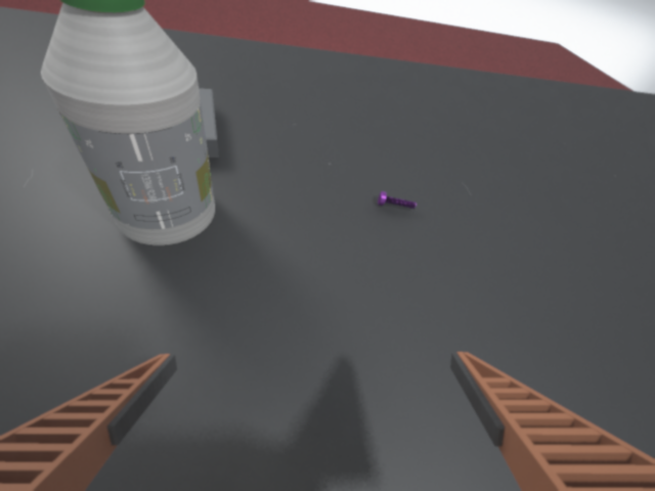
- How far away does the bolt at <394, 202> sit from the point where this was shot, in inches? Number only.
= 9.9
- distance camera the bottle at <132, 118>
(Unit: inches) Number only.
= 5.2
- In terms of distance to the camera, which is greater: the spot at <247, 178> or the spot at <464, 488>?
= spot at <247, 178>
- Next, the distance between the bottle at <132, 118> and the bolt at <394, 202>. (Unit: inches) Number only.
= 7.2
